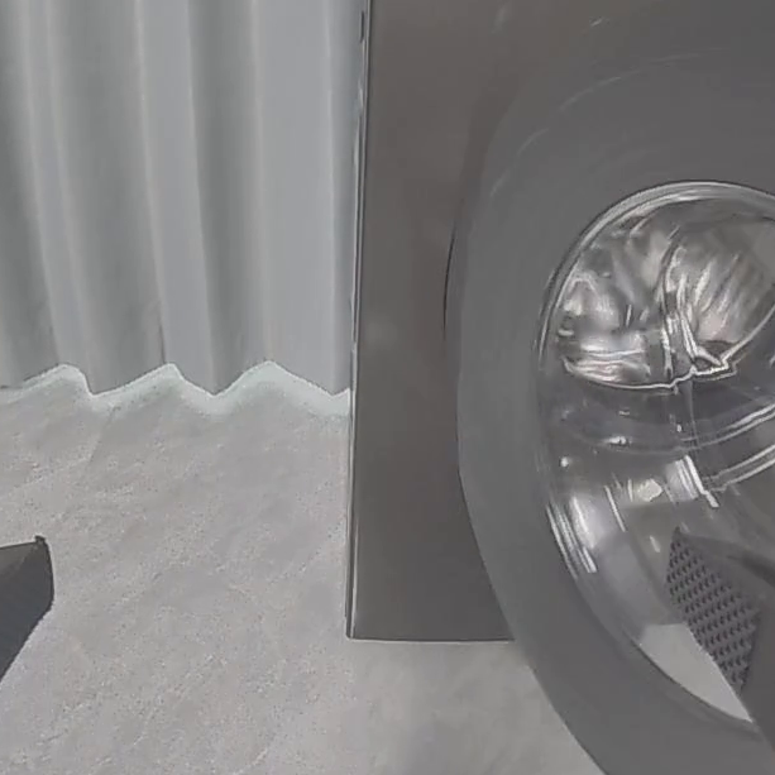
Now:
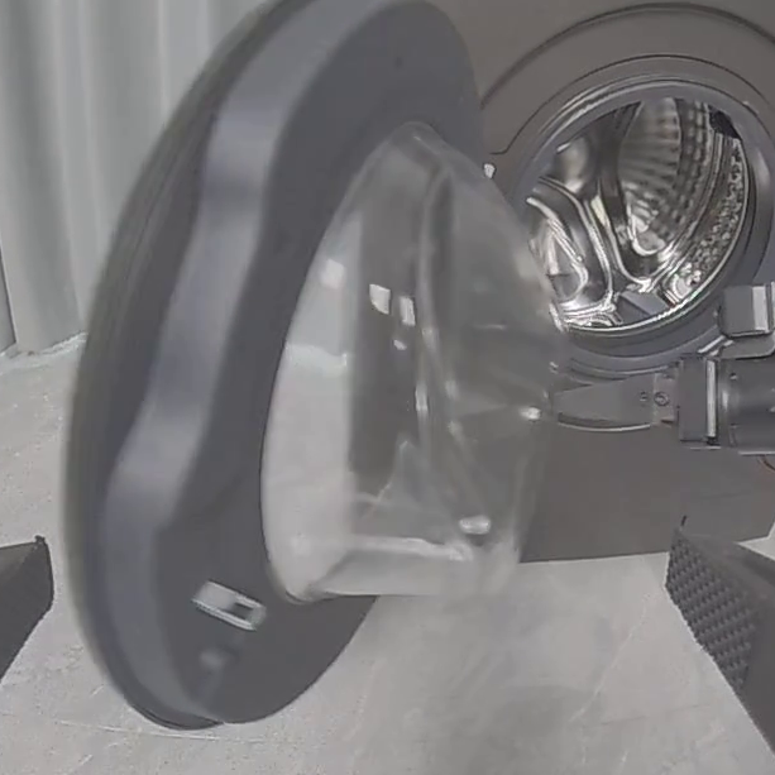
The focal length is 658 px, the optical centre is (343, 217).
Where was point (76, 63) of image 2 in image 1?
[47, 73]
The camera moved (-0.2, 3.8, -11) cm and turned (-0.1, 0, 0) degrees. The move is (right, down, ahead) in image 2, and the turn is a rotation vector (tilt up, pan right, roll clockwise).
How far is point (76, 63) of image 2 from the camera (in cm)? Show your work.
In image 1: (47, 73)
Lens distortion: too large to triangulate
Estimated depth ≈ 105.7 cm
